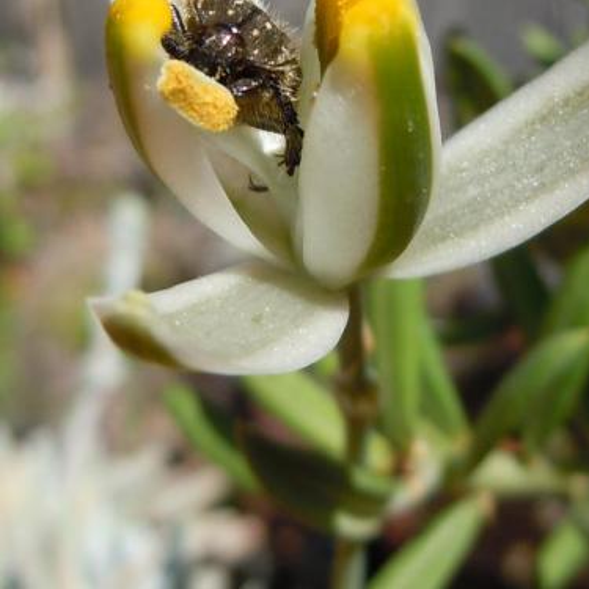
### How far away from the viewer does the plant stem at [355, 434] sit in centimeters?
10.3 centimeters.

### Give an estimate of the distance between the point at [263, 263] and the narrow green leaf at [398, 354]. Give it in centimeters.
1.9 centimeters.

### I need to know: is the yellow tipped petal at [366, 118] nearer the camera than the narrow green leaf at [398, 354] is? True or false?
True.

